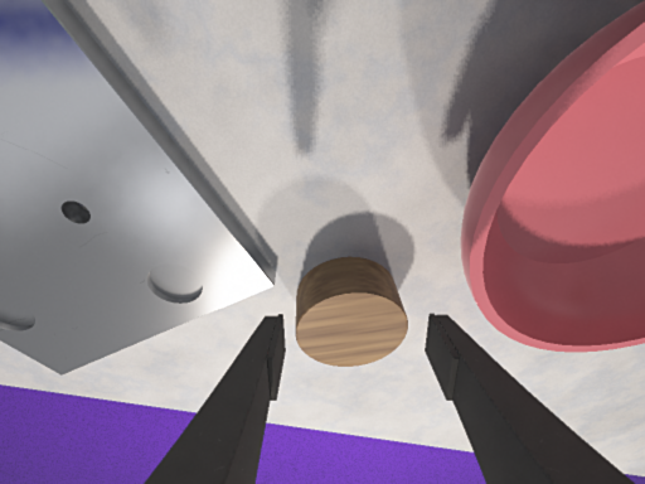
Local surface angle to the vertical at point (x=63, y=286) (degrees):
90
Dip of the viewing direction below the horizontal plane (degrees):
55
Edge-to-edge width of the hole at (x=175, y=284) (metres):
0.03
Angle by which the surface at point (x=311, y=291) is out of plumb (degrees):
0
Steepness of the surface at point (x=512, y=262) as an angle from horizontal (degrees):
35
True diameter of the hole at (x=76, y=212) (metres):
0.01
